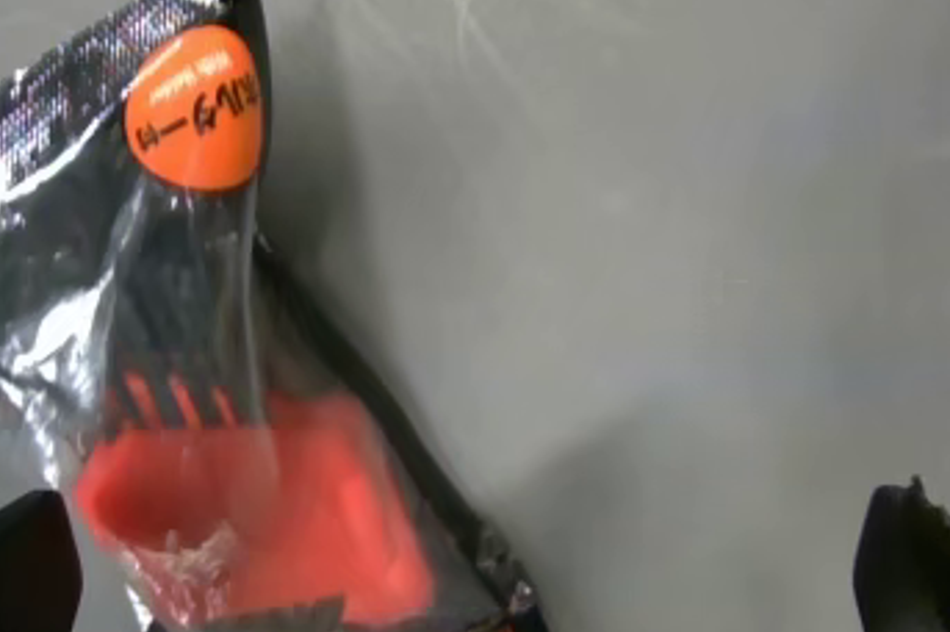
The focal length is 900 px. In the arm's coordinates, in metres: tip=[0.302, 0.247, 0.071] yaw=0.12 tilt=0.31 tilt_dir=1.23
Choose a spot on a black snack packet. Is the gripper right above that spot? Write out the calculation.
Black snack packet: at (37, 292)
Spot straight below the gripper: (421, 367)
Error right in the image ≈ -0.048 m
Error up in the image ≈ 0.023 m
Image right, in the arm's axes = (cos(yaw), sin(yaw)) = (cos(0.12), sin(0.12)) = (0.993, 0.120)
Image up, in the arm's axes = (-sin(yaw), cos(yaw)) = (-0.120, 0.993)
Move = error right × image right + error up × image up = -0.048 × (0.993, 0.120) + 0.023 × (-0.120, 0.993) = (-0.050, 0.017) m
New position = tip + move = (0.302, 0.247) + (-0.050, 0.017) = (0.252, 0.264) m
Length of the move = √((-0.050)² + 0.017²) = 0.053 m
Lined up (within 0.02 m)? 0.053 ≥ 0.02, so no
